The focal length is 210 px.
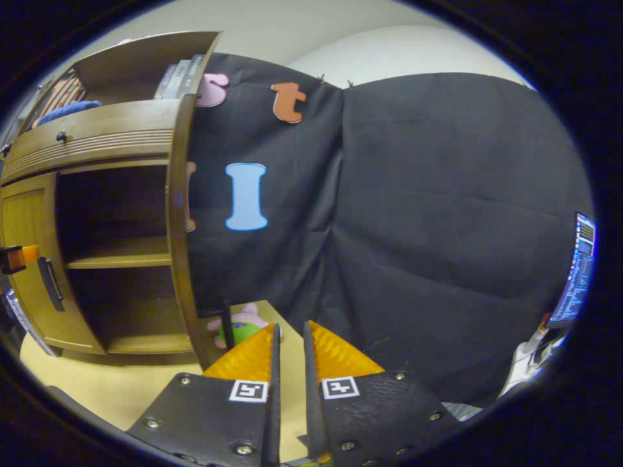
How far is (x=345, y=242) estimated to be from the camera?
974mm

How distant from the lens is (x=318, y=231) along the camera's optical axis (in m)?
1.03

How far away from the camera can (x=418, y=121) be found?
2.071 ft

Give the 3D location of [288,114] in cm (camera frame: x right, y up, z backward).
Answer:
(-9.0, 64.6, -84.5)

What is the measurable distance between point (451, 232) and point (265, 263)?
0.77 m

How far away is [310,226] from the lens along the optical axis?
99.4 cm

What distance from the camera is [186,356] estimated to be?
1.340ft

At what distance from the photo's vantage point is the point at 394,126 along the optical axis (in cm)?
71.9

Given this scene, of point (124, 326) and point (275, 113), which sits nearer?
point (124, 326)

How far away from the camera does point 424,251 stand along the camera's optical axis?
664 millimetres

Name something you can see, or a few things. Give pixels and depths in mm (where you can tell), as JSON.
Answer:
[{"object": "lit monitor", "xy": [578, 272]}, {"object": "pale ceiling", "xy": [285, 29]}, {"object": "pale wooden worktop", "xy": [91, 383]}, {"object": "pink-and-green soft toy", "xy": [240, 322], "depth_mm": 569}, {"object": "light wooden counter", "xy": [129, 389]}]

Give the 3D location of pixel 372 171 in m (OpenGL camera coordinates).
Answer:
(0.265, 0.299, -0.835)

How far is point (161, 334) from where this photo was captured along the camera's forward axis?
41.7 centimetres

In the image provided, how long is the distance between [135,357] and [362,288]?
3.058 ft

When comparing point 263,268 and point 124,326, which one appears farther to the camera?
point 263,268

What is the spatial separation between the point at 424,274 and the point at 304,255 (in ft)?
1.89

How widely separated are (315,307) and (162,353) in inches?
35.33

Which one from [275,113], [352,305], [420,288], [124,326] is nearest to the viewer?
[124,326]
